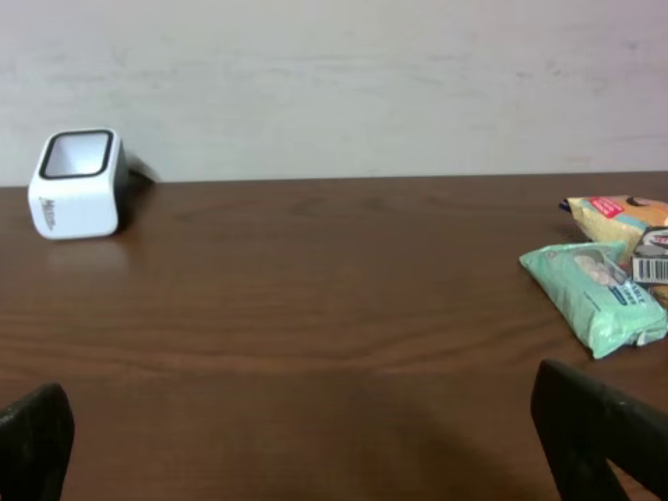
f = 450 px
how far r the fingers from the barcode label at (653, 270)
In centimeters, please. That's about 35.5 centimeters.
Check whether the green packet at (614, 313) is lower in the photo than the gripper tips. No.
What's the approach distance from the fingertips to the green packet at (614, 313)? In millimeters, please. The green packet at (614, 313): 202 millimeters.
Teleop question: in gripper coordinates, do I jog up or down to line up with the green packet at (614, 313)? In the end effector's frame, the vertical direction toward the green packet at (614, 313) is down.
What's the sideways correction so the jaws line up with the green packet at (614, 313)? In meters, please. Approximately 0.232 meters right.
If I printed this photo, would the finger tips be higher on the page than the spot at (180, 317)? No.
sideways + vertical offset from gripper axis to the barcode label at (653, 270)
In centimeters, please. The gripper should go 26.5 centimeters right and 8.0 centimeters down.
